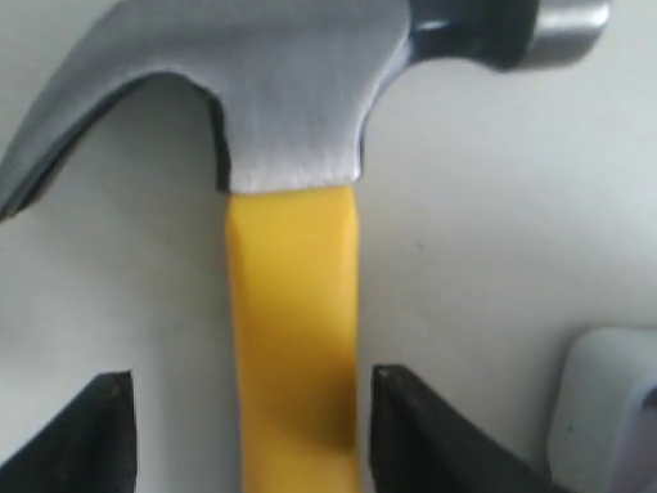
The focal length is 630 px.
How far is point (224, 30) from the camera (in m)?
0.099
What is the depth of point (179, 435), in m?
0.149
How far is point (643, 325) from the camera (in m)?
0.144
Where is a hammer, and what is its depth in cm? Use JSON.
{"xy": [292, 50], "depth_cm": 9.9}
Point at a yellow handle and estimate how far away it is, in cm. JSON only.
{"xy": [292, 242], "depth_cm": 11.0}
